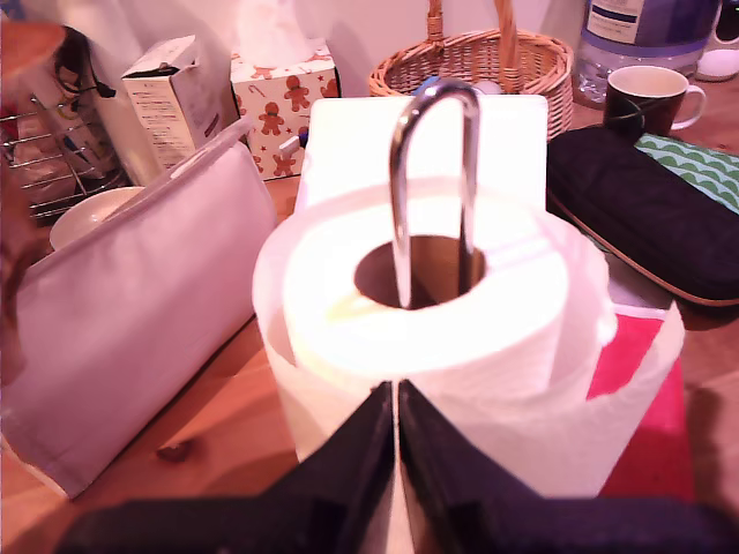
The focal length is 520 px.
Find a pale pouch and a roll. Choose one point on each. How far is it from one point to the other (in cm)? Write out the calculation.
Pale pouch: at (128, 300), depth: about 35.5 cm
Roll: at (485, 336), depth: about 15.0 cm
Offset in the image plane: about 19.9 cm
Depth offset = 35.5 - 15.0 = 20.5 cm
Total distance = sqrt(offset in the image plane^2 + depth offset^2) = sqrt(19.9^2 + 20.5^2) = 28.6 cm
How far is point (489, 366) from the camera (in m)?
0.146
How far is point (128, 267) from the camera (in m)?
0.359
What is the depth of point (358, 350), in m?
0.152
